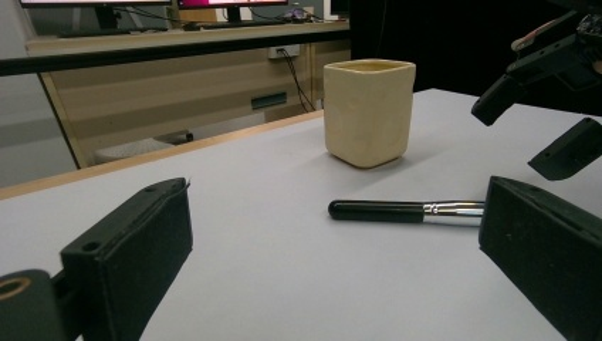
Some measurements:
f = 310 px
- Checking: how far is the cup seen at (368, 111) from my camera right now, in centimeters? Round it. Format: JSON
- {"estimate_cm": 32}
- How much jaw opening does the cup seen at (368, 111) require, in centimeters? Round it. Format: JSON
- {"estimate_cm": 10}
